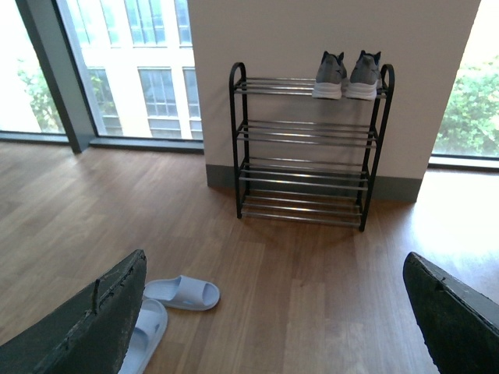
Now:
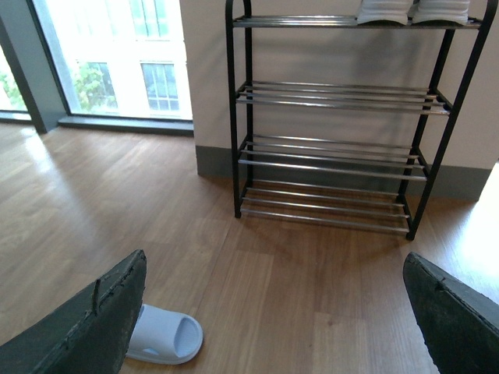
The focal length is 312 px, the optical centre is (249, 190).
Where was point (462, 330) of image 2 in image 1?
on the gripper
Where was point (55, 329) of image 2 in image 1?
on the gripper
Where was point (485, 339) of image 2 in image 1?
on the gripper
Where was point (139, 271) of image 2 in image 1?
on the gripper
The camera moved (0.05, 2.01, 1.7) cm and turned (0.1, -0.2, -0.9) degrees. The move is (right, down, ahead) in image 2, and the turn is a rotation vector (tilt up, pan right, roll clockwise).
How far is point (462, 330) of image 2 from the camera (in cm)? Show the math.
In image 1: it moves with the camera, so can't triangulate
Estimated depth ≈ 7.5 cm
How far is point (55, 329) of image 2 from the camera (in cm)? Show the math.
In image 1: it moves with the camera, so can't triangulate
Estimated depth ≈ 6.4 cm
